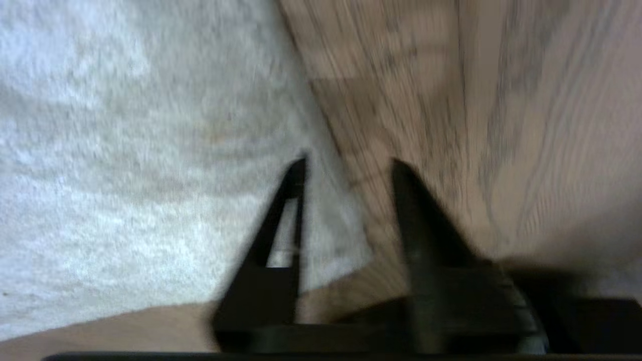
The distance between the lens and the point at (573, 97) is 8.0in.
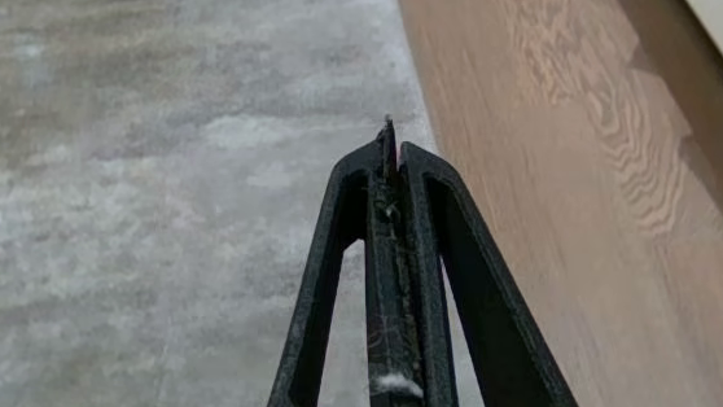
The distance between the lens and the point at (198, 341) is 45.1in.
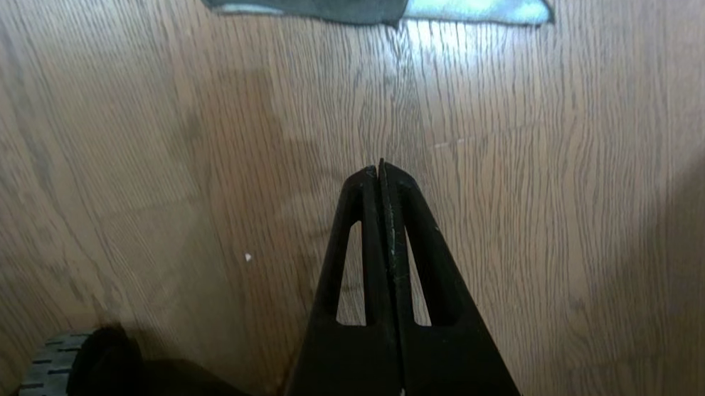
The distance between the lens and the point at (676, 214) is 20.4in.
